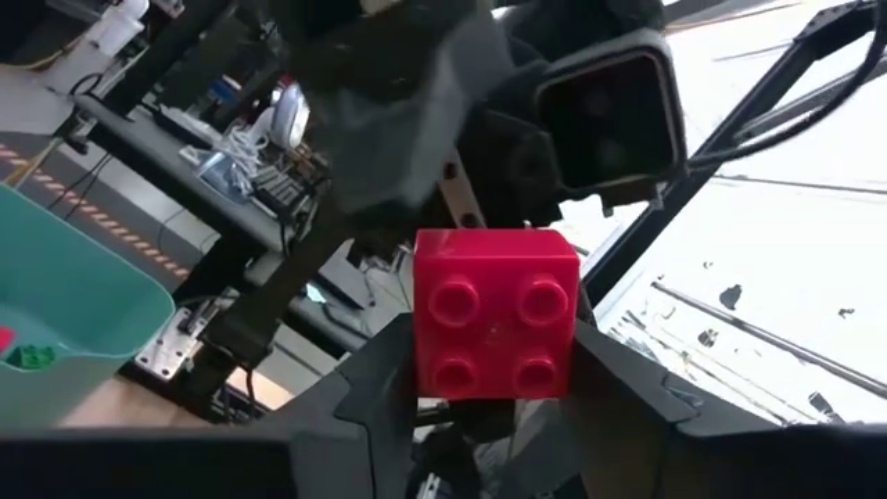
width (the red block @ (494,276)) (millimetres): 31
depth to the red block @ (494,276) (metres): 0.088
